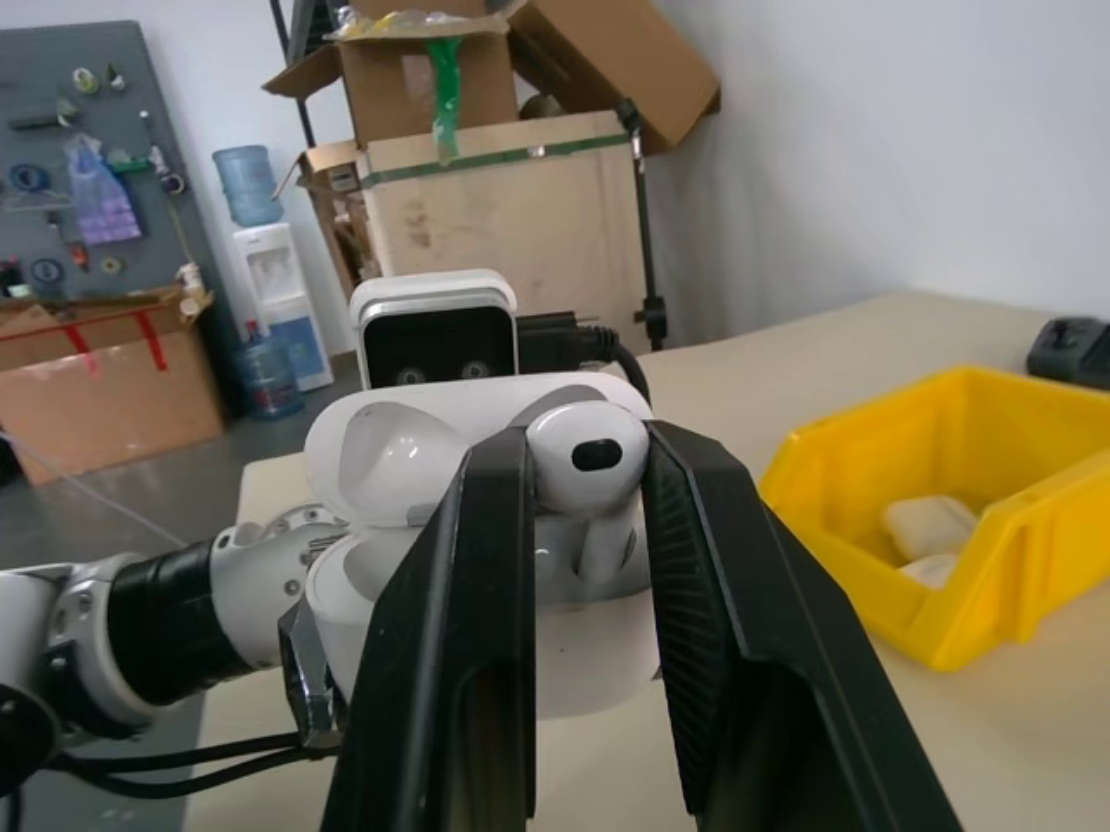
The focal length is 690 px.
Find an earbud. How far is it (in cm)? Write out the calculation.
Pixel: (585, 467)
Edge pixels: (581, 403), (613, 575)
Size in the image = √((613 - 581)² + (575 - 403)²) = 175 px
Actual size ≈ 2.6 cm
Distance = focal length × actual size / size in the image = 690 × 2.6 / 175 = 10.3 cm
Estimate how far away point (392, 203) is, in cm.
99.8
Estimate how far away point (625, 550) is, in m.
0.101
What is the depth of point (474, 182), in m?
1.022
